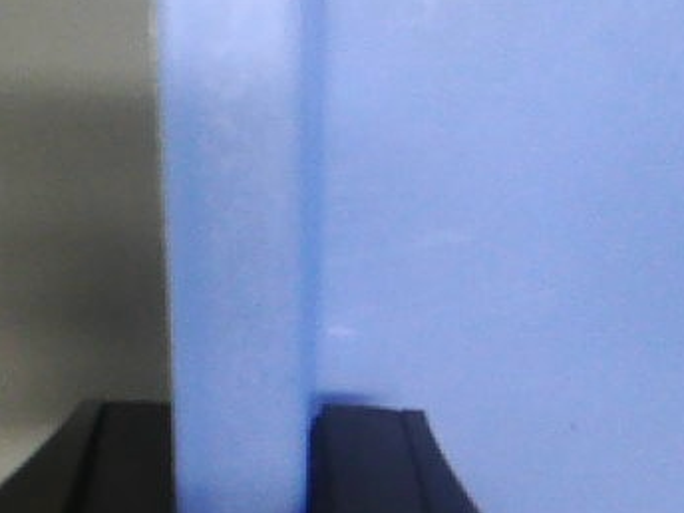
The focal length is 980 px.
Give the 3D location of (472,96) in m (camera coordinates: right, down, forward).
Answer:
(0.018, -0.022, 0.140)

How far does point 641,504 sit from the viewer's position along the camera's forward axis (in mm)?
161

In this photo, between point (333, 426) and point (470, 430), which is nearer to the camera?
point (333, 426)

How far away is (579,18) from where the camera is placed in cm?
13.9

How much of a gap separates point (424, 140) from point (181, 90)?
66 millimetres

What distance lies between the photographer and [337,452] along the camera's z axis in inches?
3.95

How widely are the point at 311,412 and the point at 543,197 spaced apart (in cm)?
6.2

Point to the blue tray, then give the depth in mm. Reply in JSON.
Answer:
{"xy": [571, 227], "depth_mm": 147}

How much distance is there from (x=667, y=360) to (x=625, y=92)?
41 millimetres

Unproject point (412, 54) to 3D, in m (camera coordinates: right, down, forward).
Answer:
(0.010, -0.028, 0.137)

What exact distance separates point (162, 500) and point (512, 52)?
0.081m

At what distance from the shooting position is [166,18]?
3.07 inches

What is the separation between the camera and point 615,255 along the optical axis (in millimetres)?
149

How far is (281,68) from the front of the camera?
0.261 feet

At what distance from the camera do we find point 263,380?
3.49 inches

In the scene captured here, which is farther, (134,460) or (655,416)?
(655,416)

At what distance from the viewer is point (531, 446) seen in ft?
0.511
